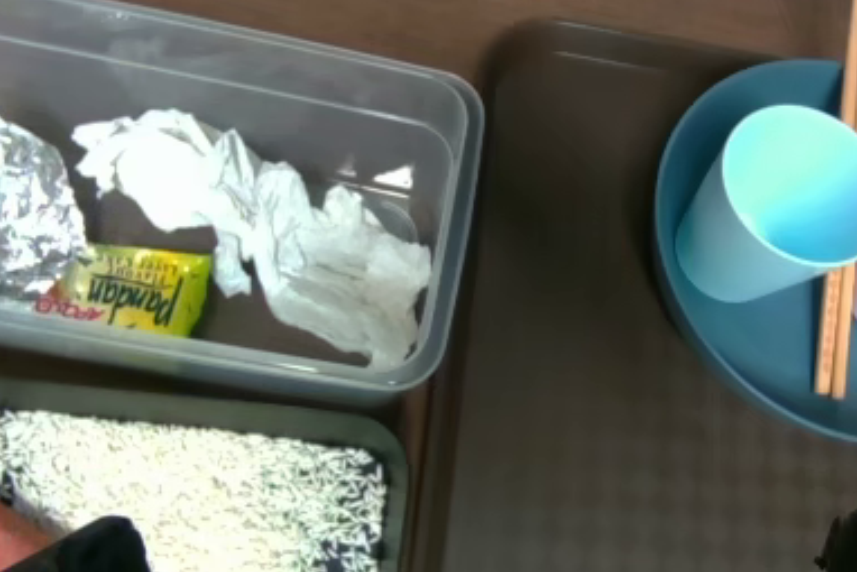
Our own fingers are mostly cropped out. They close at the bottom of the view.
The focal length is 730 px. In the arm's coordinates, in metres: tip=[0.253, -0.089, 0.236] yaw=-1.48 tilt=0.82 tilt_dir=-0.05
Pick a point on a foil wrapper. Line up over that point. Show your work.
Foil wrapper: at (7, 218)
Where the gripper would land: (392, 559)
Error right in the picture ~ -0.182 m
Error up in the picture ~ 0.141 m
Picture right, in the arm's axes = (cos(yaw), sin(yaw)) = (cos(-1.48), sin(-1.48)) = (0.091, -0.996)
Picture up, in the arm's axes = (-sin(yaw), cos(yaw)) = (0.996, 0.091)
Move = error right * picture right + error up * picture up = -0.182 * (0.091, -0.996) + 0.141 * (0.996, 0.091) = (0.124, 0.194) m
Goal = tip + move = (0.253, -0.089) + (0.124, 0.194) = (0.377, 0.105) m
Distance to move = sqrt(0.124**2 + 0.194**2) = 0.230 m
Lined up before moving (within 0.02 m)? 0.230 >= 0.02, so no
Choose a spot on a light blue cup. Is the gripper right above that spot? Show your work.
Light blue cup: at (788, 211)
Where the gripper would land: (392, 559)
Error right in the picture ~ 0.184 m
Error up in the picture ~ 0.164 m
Picture right, in the arm's axes = (cos(yaw), sin(yaw)) = (cos(-1.48), sin(-1.48)) = (0.091, -0.996)
Picture up, in the arm's axes = (-sin(yaw), cos(yaw)) = (0.996, 0.091)
Move = error right * picture right + error up * picture up = 0.184 * (0.091, -0.996) + 0.164 * (0.996, 0.091) = (0.180, -0.168) m
Goal = tip + move = (0.253, -0.089) + (0.180, -0.168) = (0.433, -0.257) m
Distance to move = sqrt(0.180**2 + (-0.168)**2) = 0.246 m
Lined up (within 0.02 m)? 0.246 >= 0.02, so no
